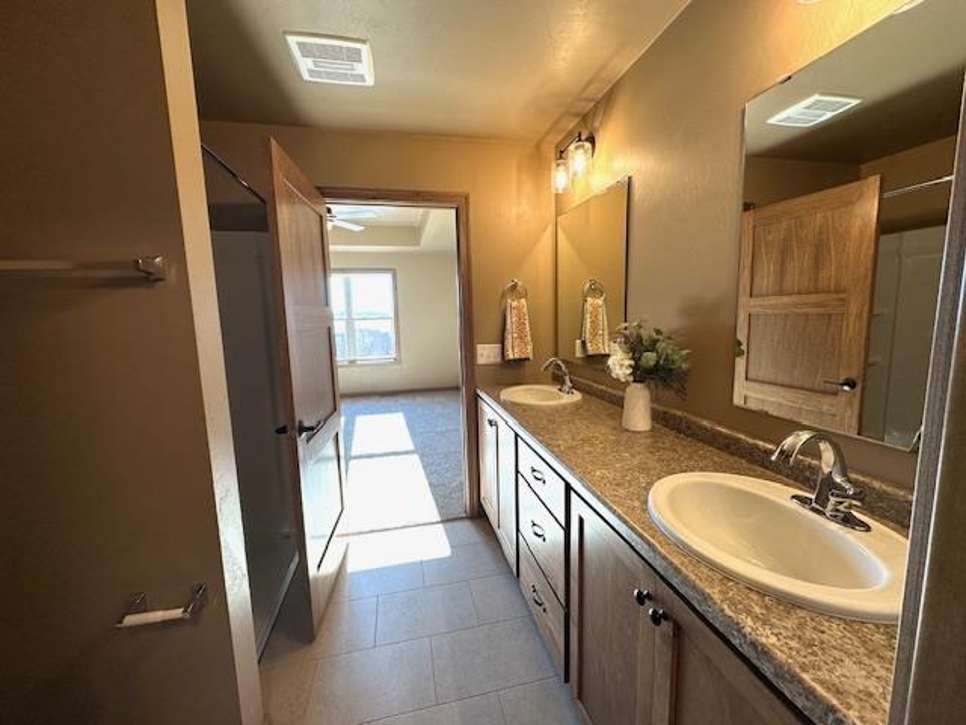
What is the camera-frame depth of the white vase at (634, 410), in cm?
154.5
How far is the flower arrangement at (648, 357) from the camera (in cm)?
145.5
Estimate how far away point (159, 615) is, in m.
1.040
